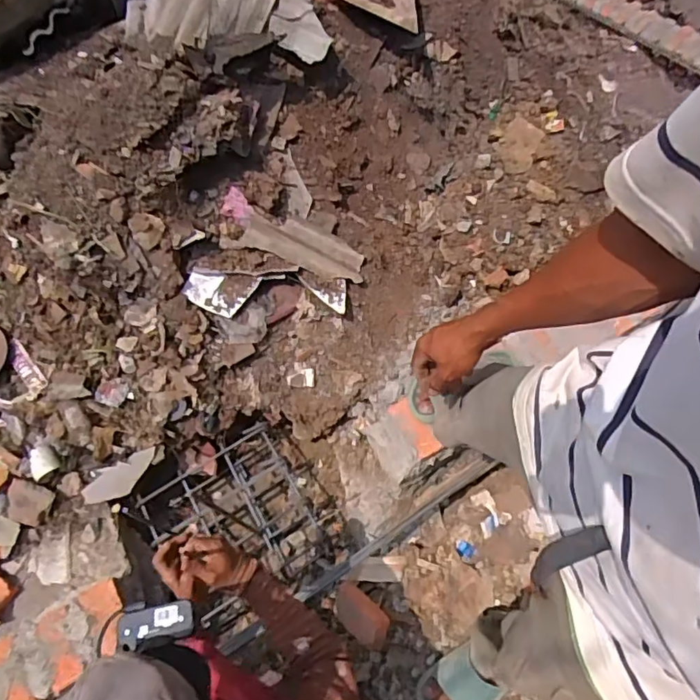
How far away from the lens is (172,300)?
1.39 m

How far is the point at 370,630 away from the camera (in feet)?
4.16

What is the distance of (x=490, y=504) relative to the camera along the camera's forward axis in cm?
141.4

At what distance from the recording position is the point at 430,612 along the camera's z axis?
1.30 m

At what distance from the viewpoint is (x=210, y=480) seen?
5.128 feet

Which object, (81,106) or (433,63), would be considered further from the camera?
(433,63)

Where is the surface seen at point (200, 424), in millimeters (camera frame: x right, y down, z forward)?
(-398, 199, 1466)

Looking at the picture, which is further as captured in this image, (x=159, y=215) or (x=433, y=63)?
(x=433, y=63)

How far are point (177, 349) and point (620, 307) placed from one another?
3.780 feet

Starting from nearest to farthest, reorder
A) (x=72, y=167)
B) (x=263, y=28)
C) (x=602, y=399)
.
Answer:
(x=602, y=399), (x=72, y=167), (x=263, y=28)

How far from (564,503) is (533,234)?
3.925ft

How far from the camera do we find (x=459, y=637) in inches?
49.25

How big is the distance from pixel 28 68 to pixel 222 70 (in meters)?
0.61

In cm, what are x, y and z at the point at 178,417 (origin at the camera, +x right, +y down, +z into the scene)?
(-44.6, 17.6, 142.9)

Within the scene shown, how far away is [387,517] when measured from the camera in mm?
1489

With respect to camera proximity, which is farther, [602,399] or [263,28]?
[263,28]

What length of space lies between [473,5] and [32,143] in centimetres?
129.3

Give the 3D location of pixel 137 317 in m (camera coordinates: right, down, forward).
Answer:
(-0.534, -0.081, 1.381)

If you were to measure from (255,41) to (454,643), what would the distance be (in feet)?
4.94

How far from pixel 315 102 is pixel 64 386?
39.15 inches

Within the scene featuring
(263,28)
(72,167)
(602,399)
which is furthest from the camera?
(263,28)

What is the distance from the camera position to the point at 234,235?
1400 millimetres

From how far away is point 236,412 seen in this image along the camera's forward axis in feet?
4.84
